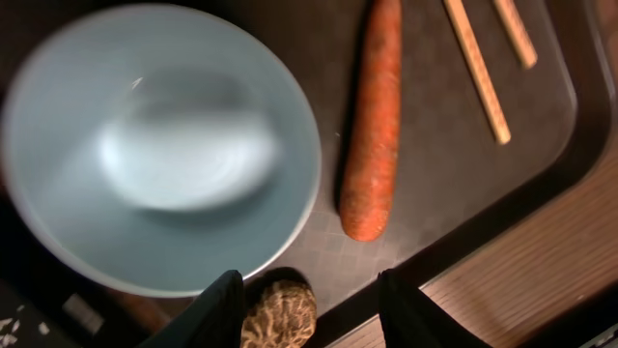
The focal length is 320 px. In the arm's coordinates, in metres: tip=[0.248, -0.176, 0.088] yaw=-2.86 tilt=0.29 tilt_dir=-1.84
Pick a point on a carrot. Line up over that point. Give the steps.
Carrot: at (365, 203)
Going straight down, the gripper lands at: (288, 211)
Gap right in the picture ≈ 0.040 m
Gap up in the picture ≈ 0.004 m
Picture right, in the arm's axes = (cos(yaw), sin(yaw)) = (cos(-2.86), sin(-2.86)) = (-0.961, -0.278)
Picture up, in the arm's axes = (-sin(yaw), cos(yaw)) = (0.278, -0.961)
Move = gap right × picture right + gap up × picture up = 0.040 × (-0.961, -0.278) + 0.004 × (0.278, -0.961) = (-0.037, -0.015) m
Target = tip + move = (0.248, -0.176) + (-0.037, -0.015) = (0.211, -0.191) m
Length of the move = √((-0.037)² + (-0.015)²) = 0.040 m
Lined up before the move (within 0.02 m)? 0.040 ≥ 0.02, so no
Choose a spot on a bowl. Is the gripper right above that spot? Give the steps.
Bowl: at (161, 139)
Going straight down, the gripper lands at: (288, 211)
Gap right in the picture ≈ -0.067 m
Gap up in the picture ≈ 0.036 m
Picture right, in the arm's axes = (cos(yaw), sin(yaw)) = (cos(-2.86), sin(-2.86)) = (-0.961, -0.278)
Picture up, in the arm's axes = (-sin(yaw), cos(yaw)) = (0.278, -0.961)
Move = gap right × picture right + gap up × picture up = -0.067 × (-0.961, -0.278) + 0.036 × (0.278, -0.961) = (0.074, -0.016) m
Target = tip + move = (0.248, -0.176) + (0.074, -0.016) = (0.322, -0.192) m
Length of the move = √(0.074² + (-0.016)²) = 0.076 m
Lined up (within 0.02 m)? 0.076 ≥ 0.02, so no
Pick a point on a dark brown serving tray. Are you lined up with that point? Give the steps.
Dark brown serving tray: at (475, 184)
Going straight down, the gripper lands at: (288, 211)
Gap right in the picture ≈ 0.124 m
Gap up in the picture ≈ 0.005 m
Picture right, in the arm's axes = (cos(yaw), sin(yaw)) = (cos(-2.86), sin(-2.86)) = (-0.961, -0.278)
Picture up, in the arm's axes = (-sin(yaw), cos(yaw)) = (0.278, -0.961)
Move = gap right × picture right + gap up × picture up = 0.124 × (-0.961, -0.278) + 0.005 × (0.278, -0.961) = (-0.118, -0.039) m
Target = tip + move = (0.248, -0.176) + (-0.118, -0.039) = (0.130, -0.215) m
Length of the move = √((-0.118)² + (-0.039)²) = 0.124 m
Lined up (within 0.02 m)? 0.124 ≥ 0.02, so no
